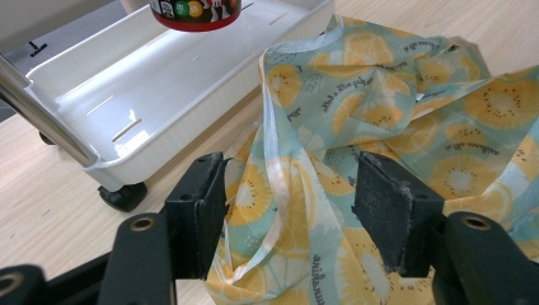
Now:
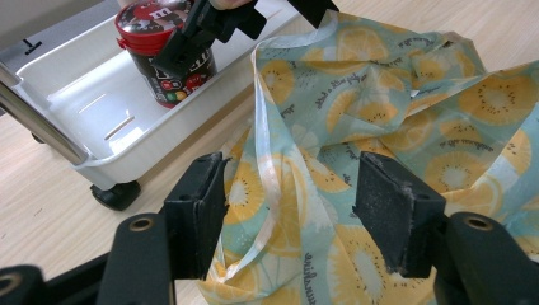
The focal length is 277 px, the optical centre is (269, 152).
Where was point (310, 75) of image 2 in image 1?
[316, 79]
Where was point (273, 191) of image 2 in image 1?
[282, 193]
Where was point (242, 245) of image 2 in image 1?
[248, 247]
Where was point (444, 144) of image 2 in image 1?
[449, 147]
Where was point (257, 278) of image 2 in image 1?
[265, 280]
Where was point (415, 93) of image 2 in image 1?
[420, 96]
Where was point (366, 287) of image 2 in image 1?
[374, 289]
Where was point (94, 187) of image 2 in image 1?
[102, 188]
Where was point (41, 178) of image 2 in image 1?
[49, 179]
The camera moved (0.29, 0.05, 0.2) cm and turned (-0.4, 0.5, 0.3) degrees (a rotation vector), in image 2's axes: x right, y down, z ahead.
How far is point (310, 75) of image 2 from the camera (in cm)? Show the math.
Same point in image 1: (316, 79)
Lens distortion: small
Without the rotation = (316, 79) rotated by (0.4, -0.5, -0.3) degrees = (313, 77)
Parallax in x = 313 − 310 = 3 px, too small to triangulate
Estimated depth ≈ 21.8 cm
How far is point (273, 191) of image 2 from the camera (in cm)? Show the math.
Same point in image 1: (282, 193)
Lens distortion: small
Without the rotation = (282, 193) rotated by (0.4, -0.5, -0.3) degrees = (280, 191)
Parallax in x = 280 − 273 = 7 px, too small to triangulate
Estimated depth ≈ 12.9 cm
